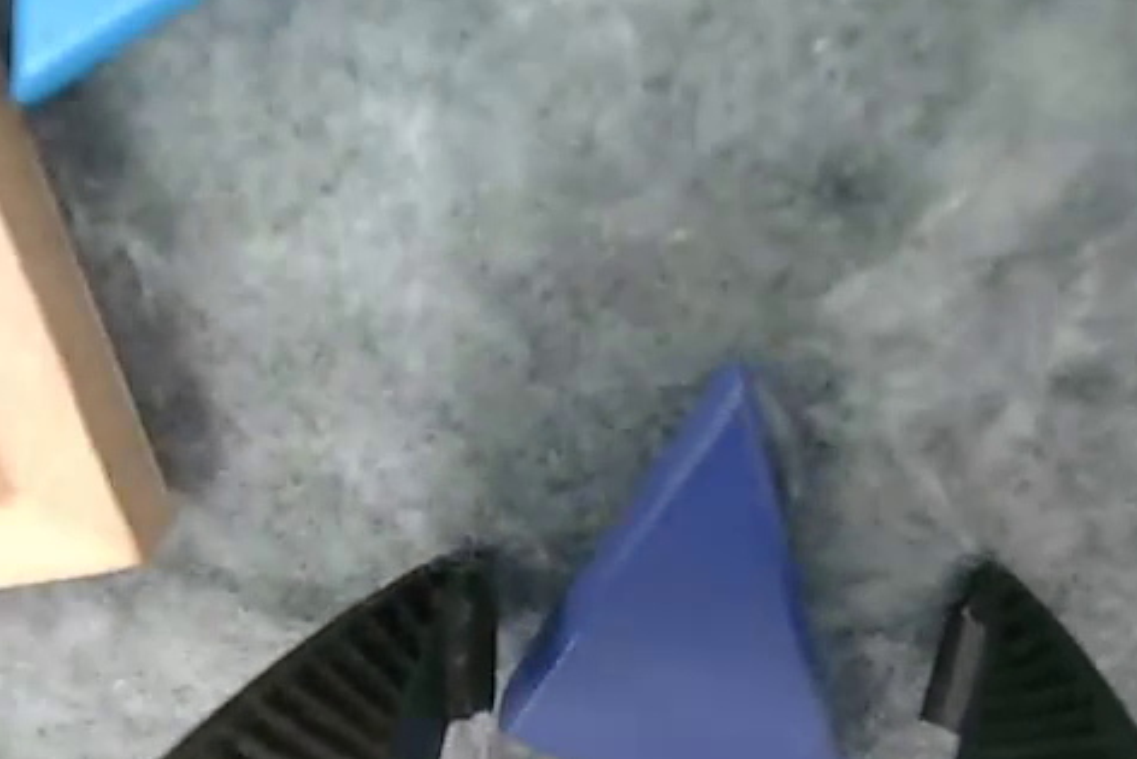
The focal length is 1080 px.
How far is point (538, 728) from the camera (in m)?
0.12
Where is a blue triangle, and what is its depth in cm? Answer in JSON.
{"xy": [666, 680], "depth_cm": 12.2}
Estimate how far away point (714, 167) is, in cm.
10.1
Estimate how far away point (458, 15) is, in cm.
9.6
